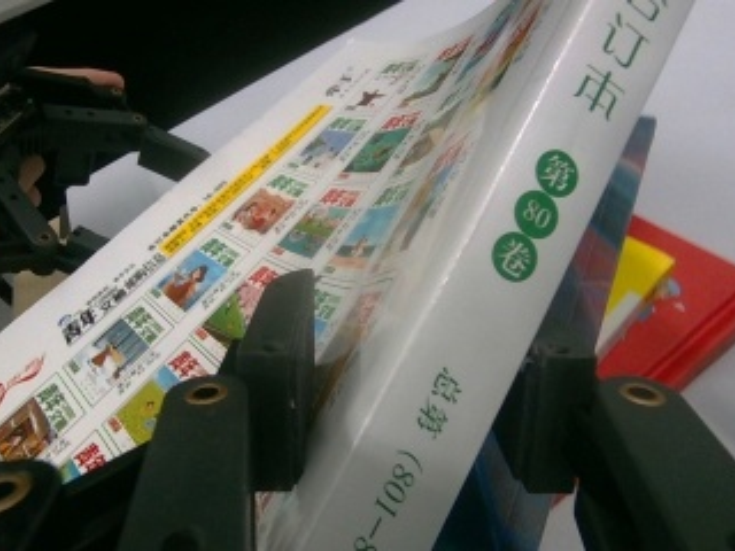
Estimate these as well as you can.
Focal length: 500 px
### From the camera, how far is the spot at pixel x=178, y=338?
16.6cm

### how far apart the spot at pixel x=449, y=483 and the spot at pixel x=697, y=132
24.5cm

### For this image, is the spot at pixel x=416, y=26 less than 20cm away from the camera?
Nope

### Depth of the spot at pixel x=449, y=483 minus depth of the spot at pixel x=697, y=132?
-17.3cm

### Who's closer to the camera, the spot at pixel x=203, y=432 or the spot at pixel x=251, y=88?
The spot at pixel x=203, y=432

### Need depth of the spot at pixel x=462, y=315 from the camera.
7.0cm

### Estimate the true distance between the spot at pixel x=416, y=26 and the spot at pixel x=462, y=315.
36.9cm

